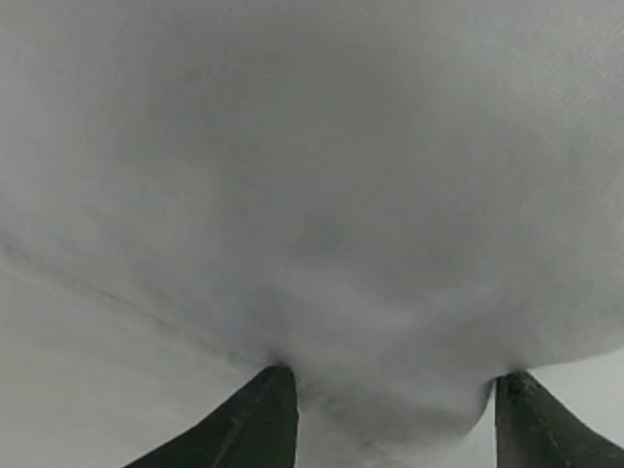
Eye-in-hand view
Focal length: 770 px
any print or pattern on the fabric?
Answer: No, it looks plain, with just soft shading and a faint crease or seam line on the left.
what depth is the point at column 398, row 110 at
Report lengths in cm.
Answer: 11.3
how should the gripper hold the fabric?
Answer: Pinch a fold gently, lift slowly
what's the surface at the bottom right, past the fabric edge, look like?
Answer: It's a plain, pale grey or white surface with nothing on it.
